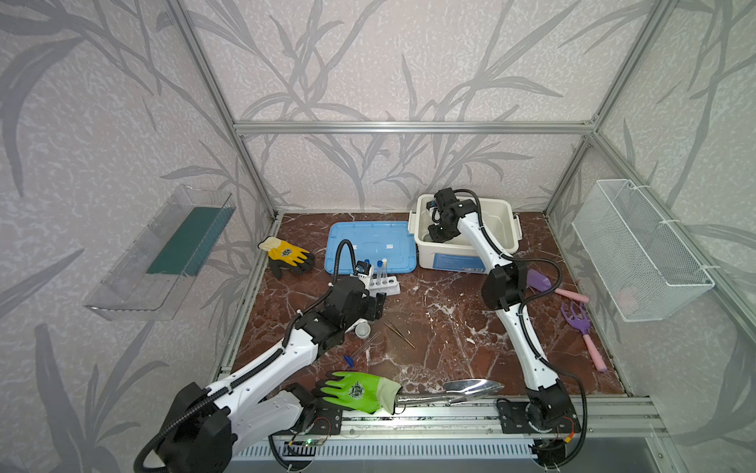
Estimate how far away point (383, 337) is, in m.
0.900
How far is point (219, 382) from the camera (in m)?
0.442
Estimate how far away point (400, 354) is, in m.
0.866
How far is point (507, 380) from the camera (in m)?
0.820
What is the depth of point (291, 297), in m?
0.996
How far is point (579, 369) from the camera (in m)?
0.851
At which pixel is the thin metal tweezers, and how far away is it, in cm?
(396, 330), 90.3 cm
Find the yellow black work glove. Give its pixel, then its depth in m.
(283, 256), 1.070 m
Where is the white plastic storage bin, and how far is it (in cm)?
(504, 226), 104.0 cm
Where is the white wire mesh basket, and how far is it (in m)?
(643, 266), 0.652 m
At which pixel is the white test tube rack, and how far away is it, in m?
(389, 285), 0.973 m
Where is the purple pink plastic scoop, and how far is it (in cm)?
(541, 283), 101.9 cm
